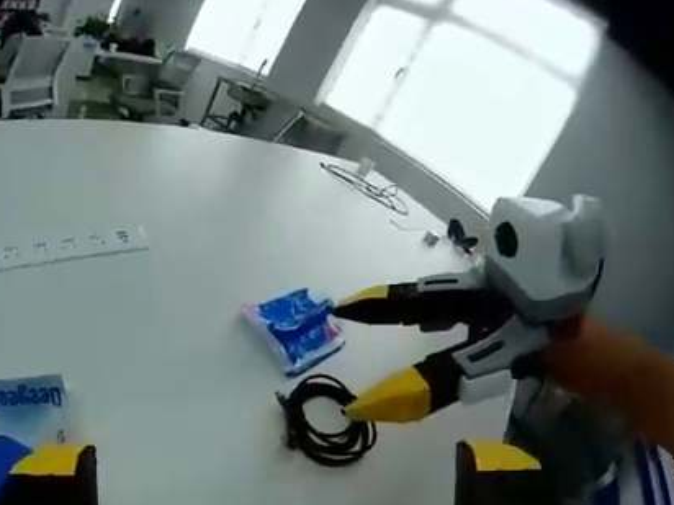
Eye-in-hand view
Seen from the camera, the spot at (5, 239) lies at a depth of 0.28m.
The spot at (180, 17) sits 3.61m from the camera.
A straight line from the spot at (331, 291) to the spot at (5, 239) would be 0.51m long.
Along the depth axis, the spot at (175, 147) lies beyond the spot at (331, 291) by 0.21m.
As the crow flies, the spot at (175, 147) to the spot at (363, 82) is 2.14m.
